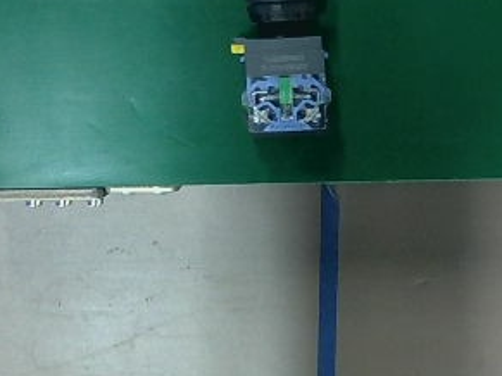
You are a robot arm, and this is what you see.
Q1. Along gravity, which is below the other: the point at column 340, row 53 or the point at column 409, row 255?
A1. point at column 409, row 255

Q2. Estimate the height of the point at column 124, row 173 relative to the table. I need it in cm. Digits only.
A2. 7.1

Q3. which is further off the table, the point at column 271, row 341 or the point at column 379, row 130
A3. point at column 379, row 130

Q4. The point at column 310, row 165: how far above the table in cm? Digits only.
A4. 7.2

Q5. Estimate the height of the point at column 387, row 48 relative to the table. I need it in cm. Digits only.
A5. 6.9

